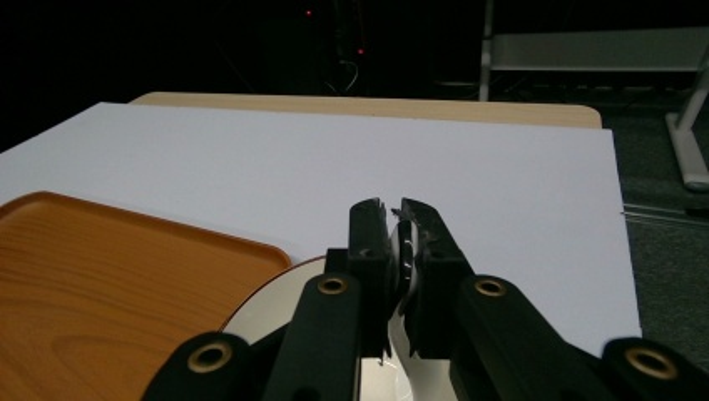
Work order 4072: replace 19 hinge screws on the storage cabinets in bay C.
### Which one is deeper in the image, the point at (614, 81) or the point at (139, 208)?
The point at (614, 81)

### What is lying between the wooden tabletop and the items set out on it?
A large white sheet or board is lying on top of the table under the items.

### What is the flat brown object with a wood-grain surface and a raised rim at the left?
It is a wooden-looking tray.

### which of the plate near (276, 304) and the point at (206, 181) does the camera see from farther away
The point at (206, 181)

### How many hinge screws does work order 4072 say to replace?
Work order 4072 says to replace 19 hinge screws.

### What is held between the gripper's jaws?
The gripper is holding a thin, shiny, curved object that looks like metal cutlery.

